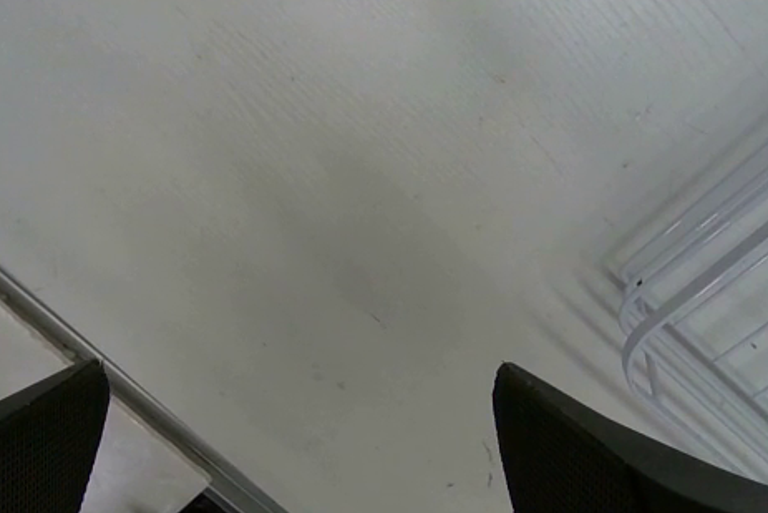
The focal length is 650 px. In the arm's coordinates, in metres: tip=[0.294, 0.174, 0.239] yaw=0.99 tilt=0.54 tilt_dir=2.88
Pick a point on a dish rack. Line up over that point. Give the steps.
Dish rack: pixel (737, 317)
Going straight down, the gripper lands at: (393, 184)
Offset right in the picture ≈ 0.190 m
Offset up in the picture ≈ -0.064 m
Picture right, in the arm's axes = (cos(yaw), sin(yaw)) = (cos(0.99), sin(0.99)) = (0.549, 0.836)
Picture up, in the arm's axes = (-sin(yaw), cos(yaw)) = (-0.836, 0.549)
Move = offset right × picture right + offset up × picture up = 0.190 × (0.549, 0.836) + (-0.064) × (-0.836, 0.549) = (0.158, 0.124) m
Goal = tip + move = (0.294, 0.174) + (0.158, 0.124) = (0.452, 0.298) m
Distance to move = √(0.158² + 0.124²) = 0.201 m
Lined up to begin with (within 0.02 m)? 0.201 ≥ 0.02, so no
